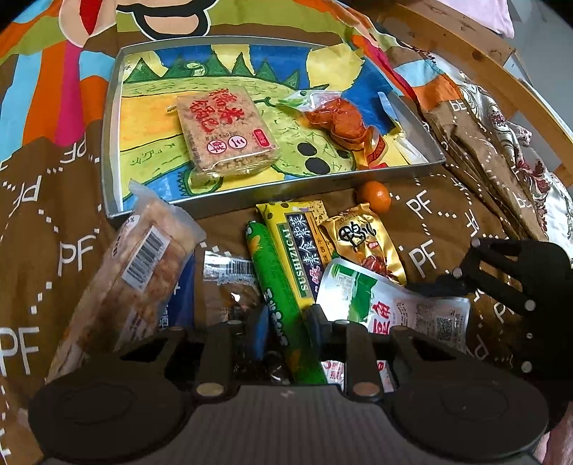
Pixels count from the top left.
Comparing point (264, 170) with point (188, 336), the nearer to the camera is point (188, 336).
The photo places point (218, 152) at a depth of 20 centimeters.
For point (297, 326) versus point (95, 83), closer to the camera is point (297, 326).
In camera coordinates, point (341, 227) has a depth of 20 centimeters.
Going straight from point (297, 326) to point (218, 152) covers 14 centimeters.
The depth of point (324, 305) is 16 centimeters.
